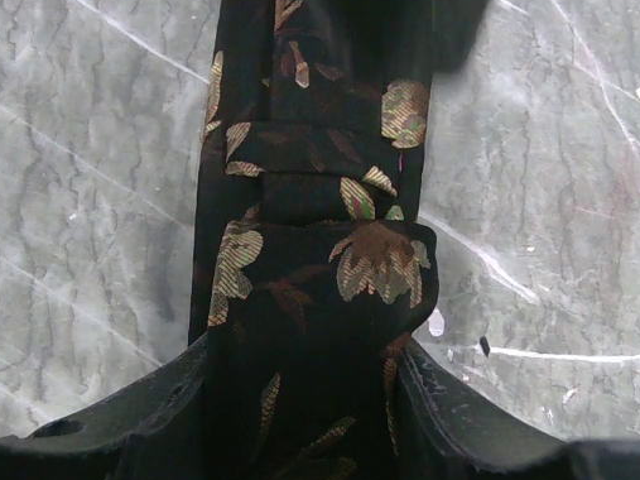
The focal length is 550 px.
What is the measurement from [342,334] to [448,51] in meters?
0.111

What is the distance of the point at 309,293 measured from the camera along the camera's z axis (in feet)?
0.348

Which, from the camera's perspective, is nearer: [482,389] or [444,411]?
[444,411]

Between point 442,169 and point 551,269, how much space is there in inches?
1.80

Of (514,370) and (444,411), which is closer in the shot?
(444,411)

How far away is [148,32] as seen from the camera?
6.59 inches

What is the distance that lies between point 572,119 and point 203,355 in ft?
0.454

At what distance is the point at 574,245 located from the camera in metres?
0.168

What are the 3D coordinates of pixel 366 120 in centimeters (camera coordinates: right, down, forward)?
(1.3, -3.3, 15.3)

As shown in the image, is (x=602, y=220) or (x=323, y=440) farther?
(x=602, y=220)

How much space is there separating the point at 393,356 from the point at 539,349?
7.6cm

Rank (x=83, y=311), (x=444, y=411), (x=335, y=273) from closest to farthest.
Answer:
(x=444, y=411) → (x=335, y=273) → (x=83, y=311)

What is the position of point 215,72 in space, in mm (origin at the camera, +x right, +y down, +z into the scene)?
(-31, -49, 164)

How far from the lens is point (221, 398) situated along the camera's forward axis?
0.099 meters

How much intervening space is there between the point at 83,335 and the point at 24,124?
63 mm

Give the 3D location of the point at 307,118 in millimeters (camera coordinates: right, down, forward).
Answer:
(-3, -33, 151)

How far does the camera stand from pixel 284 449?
0.100m

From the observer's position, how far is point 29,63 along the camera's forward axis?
0.533 feet

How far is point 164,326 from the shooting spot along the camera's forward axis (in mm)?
153

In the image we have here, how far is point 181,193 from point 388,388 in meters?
0.088

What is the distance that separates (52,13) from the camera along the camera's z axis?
0.543 feet

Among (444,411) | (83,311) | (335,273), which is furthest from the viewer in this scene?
(83,311)

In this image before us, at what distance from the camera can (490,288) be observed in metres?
0.163
